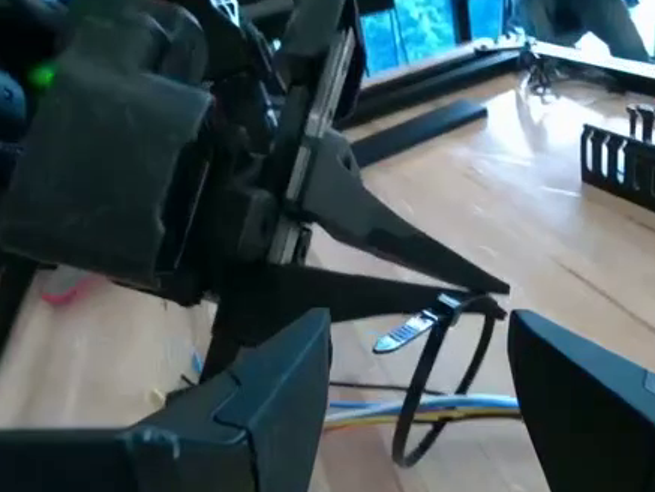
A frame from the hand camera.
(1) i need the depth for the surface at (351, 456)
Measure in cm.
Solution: The estimated depth of the surface at (351, 456) from the camera is 22.4 centimeters.
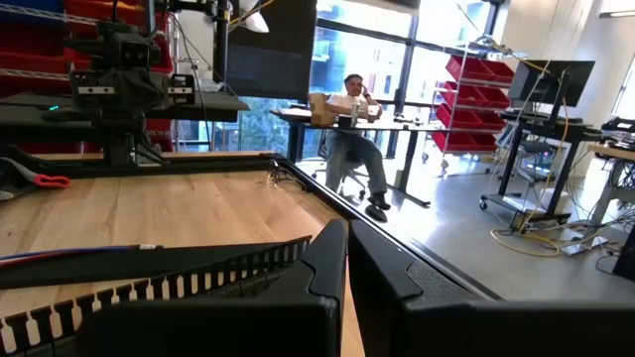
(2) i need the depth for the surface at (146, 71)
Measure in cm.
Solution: The estimated depth of the surface at (146, 71) from the camera is 49.7 centimeters.
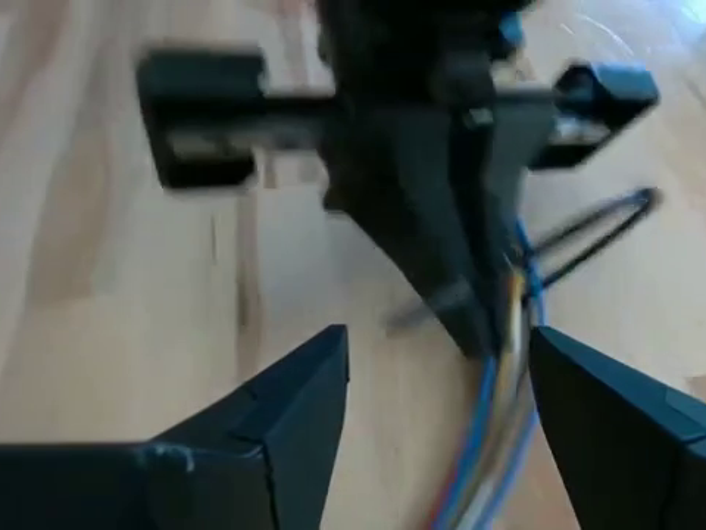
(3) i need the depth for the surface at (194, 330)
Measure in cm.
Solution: The estimated depth of the surface at (194, 330) from the camera is 20.1 centimeters.
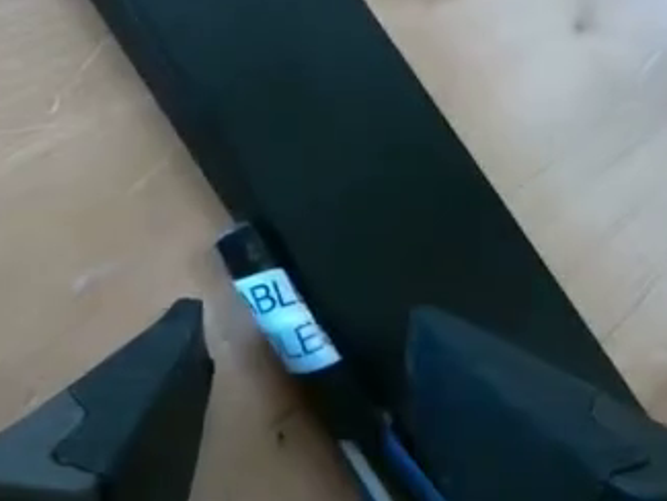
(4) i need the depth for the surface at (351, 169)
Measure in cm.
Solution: The estimated depth of the surface at (351, 169) from the camera is 11.4 centimeters.
